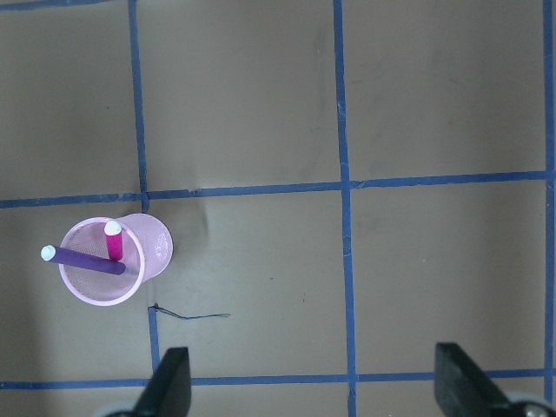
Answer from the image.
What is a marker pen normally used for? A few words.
Writing or drawing
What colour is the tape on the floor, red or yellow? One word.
Blue
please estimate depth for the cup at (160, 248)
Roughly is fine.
0.46m.
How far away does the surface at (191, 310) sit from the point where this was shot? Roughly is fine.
0.51m.
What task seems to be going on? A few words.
Handling pens and a cup
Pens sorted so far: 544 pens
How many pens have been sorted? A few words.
544 pens
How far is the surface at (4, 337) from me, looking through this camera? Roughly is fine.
0.52m.
